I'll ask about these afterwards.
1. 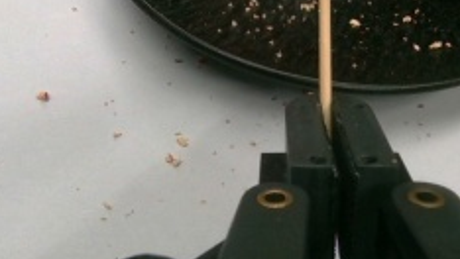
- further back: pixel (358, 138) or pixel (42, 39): pixel (42, 39)
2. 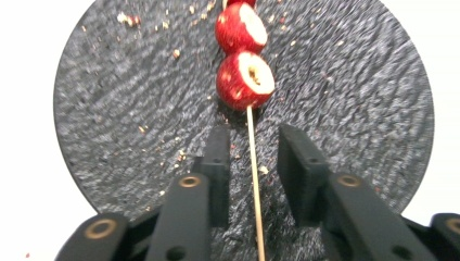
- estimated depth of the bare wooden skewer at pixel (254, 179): 11.5 centimeters
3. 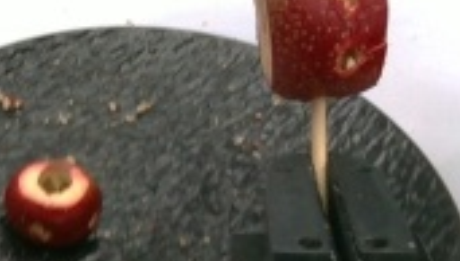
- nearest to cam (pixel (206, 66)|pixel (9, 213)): pixel (9, 213)
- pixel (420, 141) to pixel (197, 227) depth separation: 8.0 centimeters
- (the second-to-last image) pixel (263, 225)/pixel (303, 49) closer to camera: pixel (263, 225)
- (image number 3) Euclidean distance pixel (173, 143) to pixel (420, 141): 12.8 centimeters
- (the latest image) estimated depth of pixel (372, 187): 9.2 centimeters
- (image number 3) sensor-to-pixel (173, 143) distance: 23.8 centimeters
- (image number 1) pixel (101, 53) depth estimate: 17.3 centimeters
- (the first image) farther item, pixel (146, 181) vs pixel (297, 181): pixel (146, 181)
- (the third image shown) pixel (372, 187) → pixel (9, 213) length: 13.1 centimeters
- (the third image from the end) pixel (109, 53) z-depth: 17.3 centimeters
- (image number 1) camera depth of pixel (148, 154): 14.8 centimeters
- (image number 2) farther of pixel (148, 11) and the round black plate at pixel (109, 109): pixel (148, 11)
